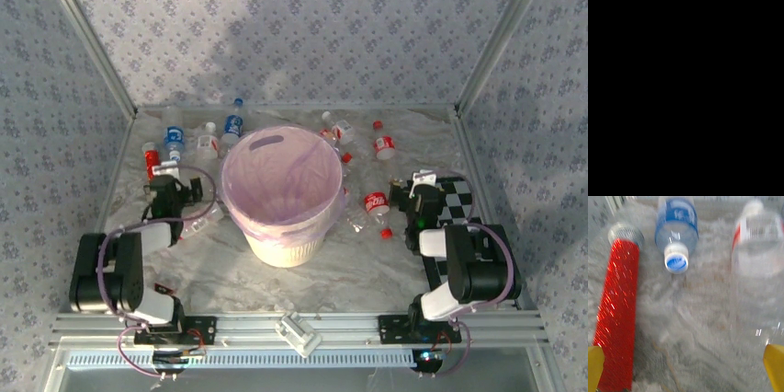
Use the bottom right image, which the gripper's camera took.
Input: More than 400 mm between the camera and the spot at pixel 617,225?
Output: no
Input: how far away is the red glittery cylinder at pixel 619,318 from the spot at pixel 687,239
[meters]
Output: That's roughly 0.129 m.
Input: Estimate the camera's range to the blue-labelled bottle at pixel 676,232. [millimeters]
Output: The camera is 207 mm from the blue-labelled bottle at pixel 676,232.
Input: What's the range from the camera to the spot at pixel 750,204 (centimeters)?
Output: 25.2 cm from the camera.
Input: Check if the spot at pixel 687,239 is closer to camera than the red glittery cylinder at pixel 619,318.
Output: no
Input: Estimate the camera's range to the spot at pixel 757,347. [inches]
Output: Depth: 6.6 in.
